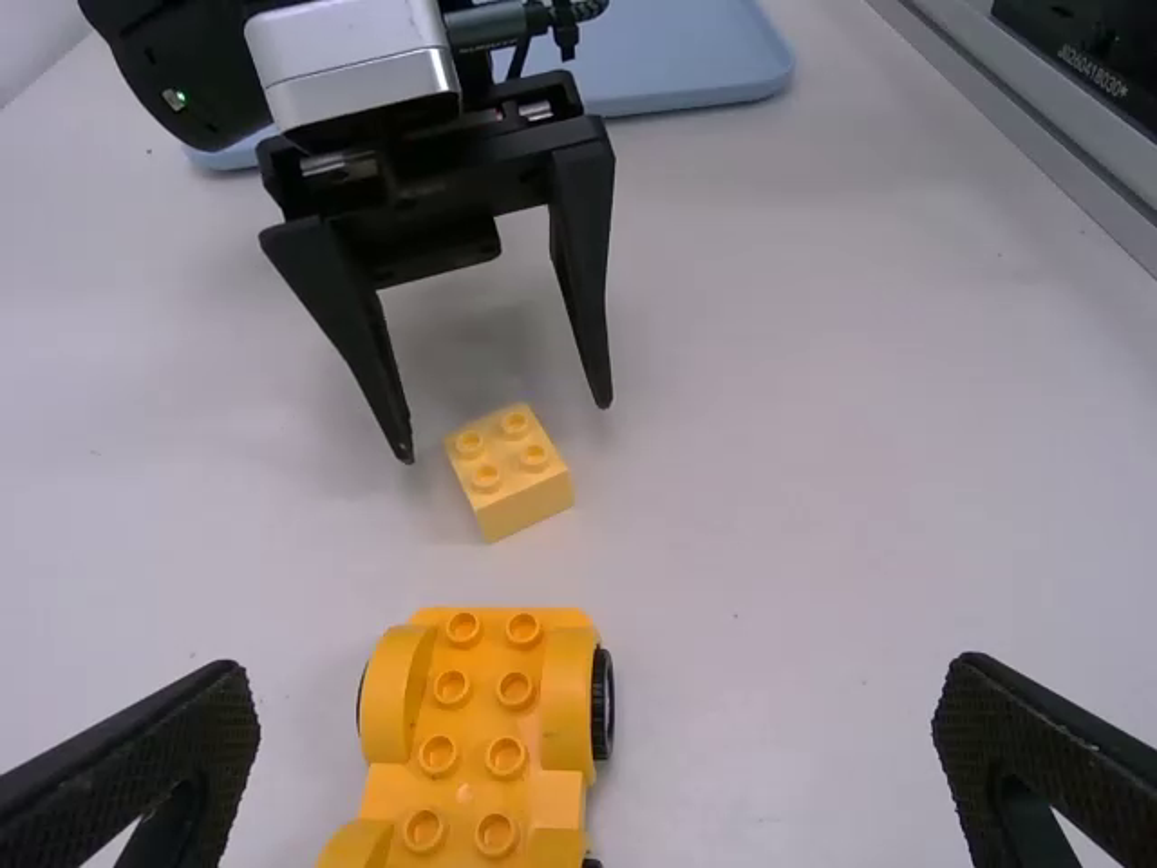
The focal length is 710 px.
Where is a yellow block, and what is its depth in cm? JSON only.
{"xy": [512, 471], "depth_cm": 22.6}
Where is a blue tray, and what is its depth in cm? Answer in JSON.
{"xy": [657, 55], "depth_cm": 45.4}
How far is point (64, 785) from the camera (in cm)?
6.3
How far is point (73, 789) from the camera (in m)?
0.063
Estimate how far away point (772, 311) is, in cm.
29.4
